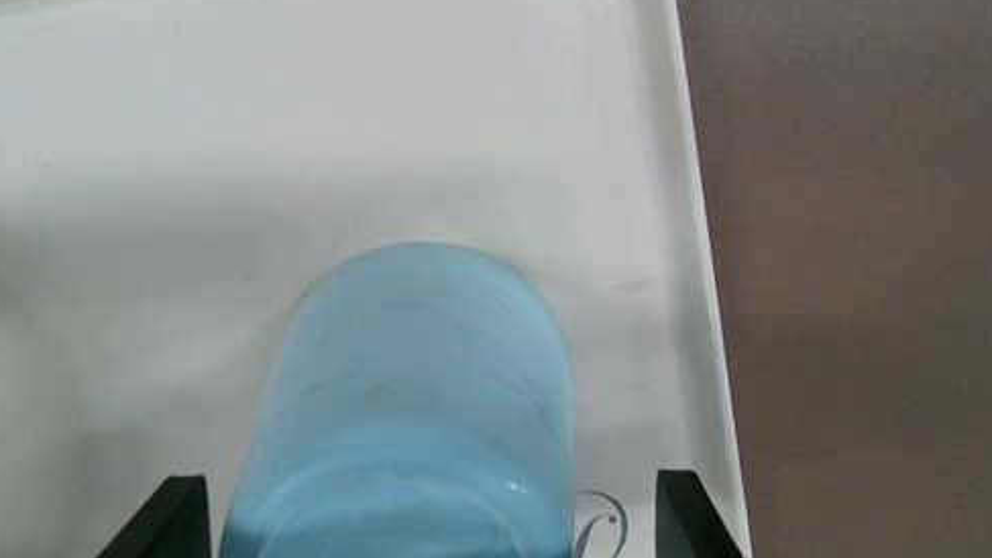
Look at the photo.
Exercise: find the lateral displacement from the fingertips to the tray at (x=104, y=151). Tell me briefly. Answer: My estimate is 8.1 cm left.
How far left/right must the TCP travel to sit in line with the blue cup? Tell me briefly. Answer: Approximately 0.2 cm left.
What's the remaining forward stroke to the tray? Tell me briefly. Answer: About 3.1 cm along the axis.
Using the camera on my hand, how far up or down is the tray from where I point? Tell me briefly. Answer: 7.0 cm up.
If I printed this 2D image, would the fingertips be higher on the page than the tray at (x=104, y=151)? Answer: No.
